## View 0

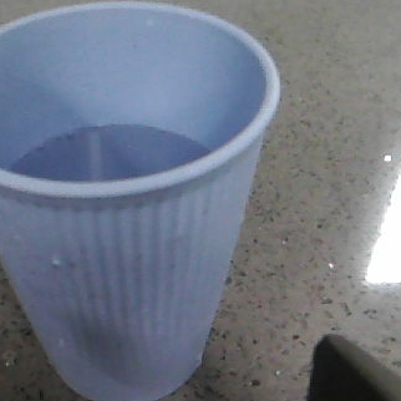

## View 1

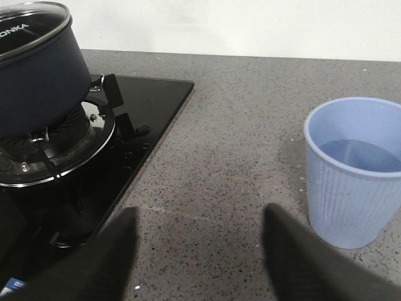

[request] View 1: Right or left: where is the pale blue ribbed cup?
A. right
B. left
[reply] A
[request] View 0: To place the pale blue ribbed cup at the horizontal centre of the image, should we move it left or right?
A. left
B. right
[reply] B
